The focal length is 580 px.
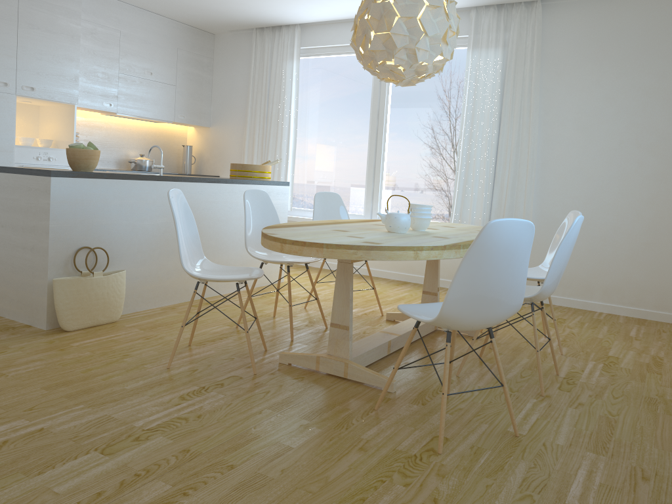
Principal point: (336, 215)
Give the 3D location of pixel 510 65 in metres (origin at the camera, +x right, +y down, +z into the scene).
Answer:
(1.60, -1.37, 5.33)

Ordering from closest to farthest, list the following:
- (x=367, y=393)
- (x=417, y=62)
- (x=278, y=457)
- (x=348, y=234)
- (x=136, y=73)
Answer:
1. (x=278, y=457)
2. (x=367, y=393)
3. (x=348, y=234)
4. (x=417, y=62)
5. (x=136, y=73)

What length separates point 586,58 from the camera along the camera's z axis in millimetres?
5063

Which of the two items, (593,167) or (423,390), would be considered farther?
(593,167)

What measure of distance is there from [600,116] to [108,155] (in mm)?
5064

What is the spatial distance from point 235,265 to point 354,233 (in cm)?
209

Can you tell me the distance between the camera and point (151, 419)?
233 centimetres

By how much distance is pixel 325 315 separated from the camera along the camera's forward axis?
4.28 meters

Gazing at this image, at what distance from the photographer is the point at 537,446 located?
2300 millimetres

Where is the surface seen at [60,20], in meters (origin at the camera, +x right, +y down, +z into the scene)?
(-2.50, -1.76, 5.26)

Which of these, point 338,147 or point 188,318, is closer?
point 188,318

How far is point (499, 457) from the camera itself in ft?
7.16

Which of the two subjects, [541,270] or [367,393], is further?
[541,270]

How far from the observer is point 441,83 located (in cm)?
584

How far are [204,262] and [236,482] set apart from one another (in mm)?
1551

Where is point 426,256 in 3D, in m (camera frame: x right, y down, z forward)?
(0.42, 0.19, 2.67)

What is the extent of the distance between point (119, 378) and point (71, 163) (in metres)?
1.58

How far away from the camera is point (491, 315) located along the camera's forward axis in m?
2.28

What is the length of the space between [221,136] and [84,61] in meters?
1.90

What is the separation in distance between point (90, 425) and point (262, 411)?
0.67 meters

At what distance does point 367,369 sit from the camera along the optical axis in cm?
287

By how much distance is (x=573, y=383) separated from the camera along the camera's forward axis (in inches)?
122

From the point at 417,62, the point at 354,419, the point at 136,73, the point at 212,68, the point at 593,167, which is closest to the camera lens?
the point at 354,419
